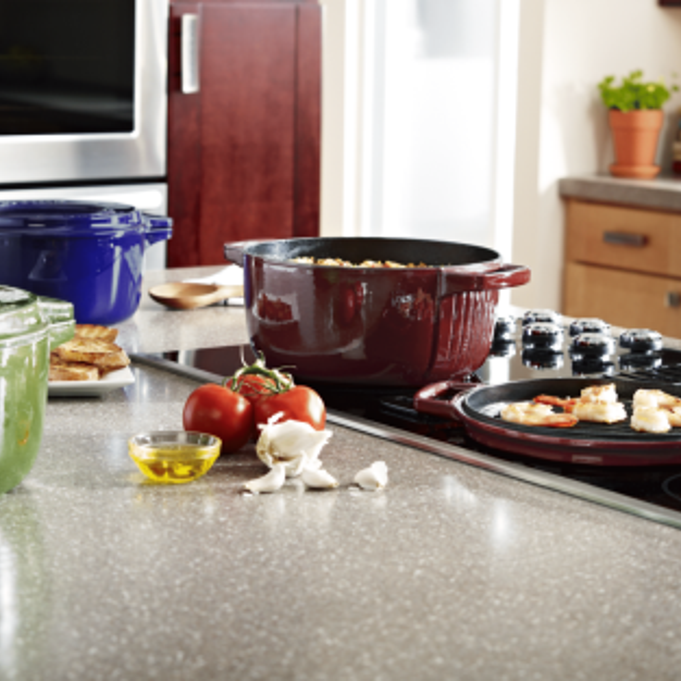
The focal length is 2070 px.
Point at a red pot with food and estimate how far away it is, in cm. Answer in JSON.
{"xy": [373, 307], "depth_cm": 208.3}
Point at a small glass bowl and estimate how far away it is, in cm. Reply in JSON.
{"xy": [175, 455], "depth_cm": 178.2}
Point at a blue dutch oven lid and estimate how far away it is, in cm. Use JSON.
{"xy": [42, 220], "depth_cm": 244.3}
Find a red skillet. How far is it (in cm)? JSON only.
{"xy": [612, 436], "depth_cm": 179.7}
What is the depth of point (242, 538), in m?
1.653
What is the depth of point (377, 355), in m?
2.091
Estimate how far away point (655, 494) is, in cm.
172.9
